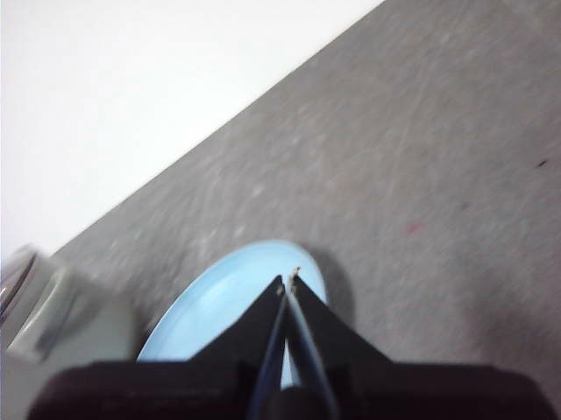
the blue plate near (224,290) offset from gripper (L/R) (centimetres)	5.8 to the left
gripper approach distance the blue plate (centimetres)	20.0
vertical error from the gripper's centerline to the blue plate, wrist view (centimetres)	13.2 down
